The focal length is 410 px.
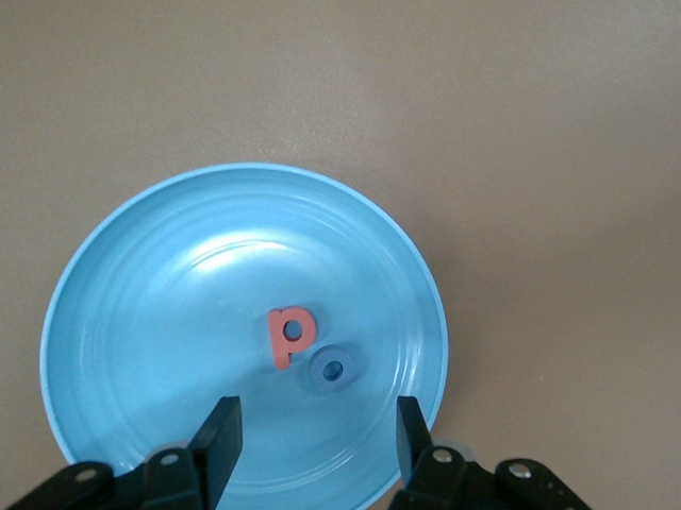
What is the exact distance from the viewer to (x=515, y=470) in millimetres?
103

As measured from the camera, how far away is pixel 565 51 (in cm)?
24.1

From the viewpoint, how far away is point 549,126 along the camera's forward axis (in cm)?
24.3

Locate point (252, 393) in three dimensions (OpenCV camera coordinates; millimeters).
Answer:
(-49, 73, 223)

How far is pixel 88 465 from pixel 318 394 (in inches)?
5.31

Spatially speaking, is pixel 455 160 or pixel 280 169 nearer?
pixel 280 169

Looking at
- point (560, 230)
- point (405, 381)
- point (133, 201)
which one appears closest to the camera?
point (133, 201)

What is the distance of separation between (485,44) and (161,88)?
18.0 cm

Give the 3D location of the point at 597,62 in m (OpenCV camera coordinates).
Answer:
(0.152, -0.118, 0.245)

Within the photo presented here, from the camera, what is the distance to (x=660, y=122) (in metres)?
0.254

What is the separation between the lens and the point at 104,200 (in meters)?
0.211

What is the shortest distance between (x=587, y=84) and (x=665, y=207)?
0.306 ft

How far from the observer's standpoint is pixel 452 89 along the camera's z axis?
23.3 centimetres

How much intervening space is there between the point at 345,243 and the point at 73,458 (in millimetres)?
166

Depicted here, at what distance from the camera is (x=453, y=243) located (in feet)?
0.787

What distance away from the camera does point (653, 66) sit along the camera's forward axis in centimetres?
25.0

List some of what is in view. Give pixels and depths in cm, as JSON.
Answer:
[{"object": "blue plate", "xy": [116, 266], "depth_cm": 20.2}]

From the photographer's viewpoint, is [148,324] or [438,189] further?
[438,189]
